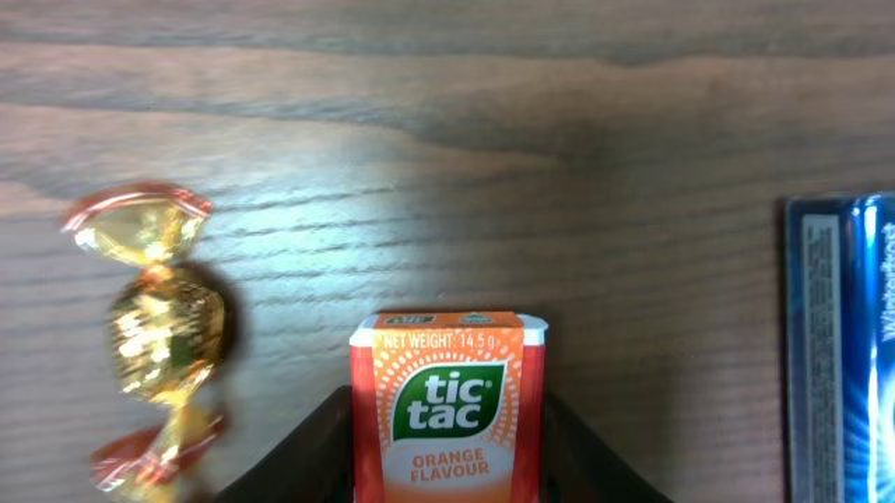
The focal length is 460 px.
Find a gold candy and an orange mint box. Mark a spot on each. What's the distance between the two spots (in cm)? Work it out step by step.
Gold candy: pixel (134, 222), depth ≈ 9.7 cm
Orange mint box: pixel (445, 365), depth ≈ 8.2 cm
Offset across the image ≈ 7.2 cm
Depth offset = 9.7 - 8.2 = 1.5 cm
Straight-line distance = sqrt(offset across the image^2 + depth offset^2) = sqrt(7.2^2 + 1.5^2) = 7.4 cm
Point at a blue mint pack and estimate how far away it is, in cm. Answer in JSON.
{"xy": [841, 228], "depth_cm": 8.3}
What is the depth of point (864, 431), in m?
0.083
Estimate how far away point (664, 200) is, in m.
0.105
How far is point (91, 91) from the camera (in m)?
0.101
